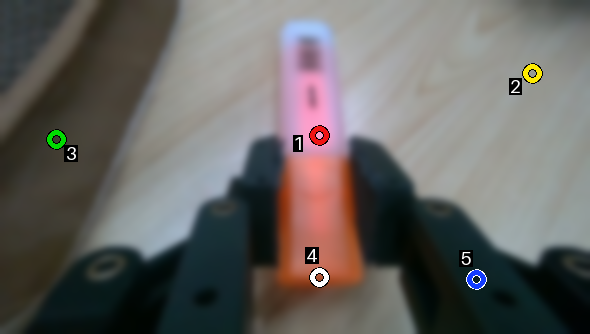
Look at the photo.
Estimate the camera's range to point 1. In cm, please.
9.8
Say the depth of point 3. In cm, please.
8.9
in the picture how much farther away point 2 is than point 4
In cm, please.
8.4
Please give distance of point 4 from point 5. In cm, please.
3.9
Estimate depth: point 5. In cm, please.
5.3
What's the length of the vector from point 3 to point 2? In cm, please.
21.9
